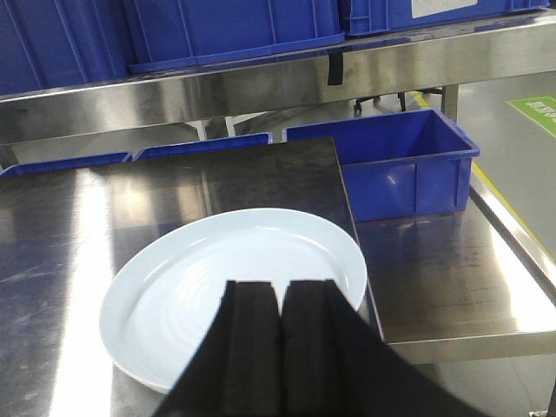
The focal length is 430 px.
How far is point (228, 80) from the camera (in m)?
0.56
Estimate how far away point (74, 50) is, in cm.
58.4
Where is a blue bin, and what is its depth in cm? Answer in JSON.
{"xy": [404, 161], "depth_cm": 108.5}
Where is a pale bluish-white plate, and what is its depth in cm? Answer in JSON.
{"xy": [161, 303], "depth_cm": 32.0}
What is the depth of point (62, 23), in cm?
57.2
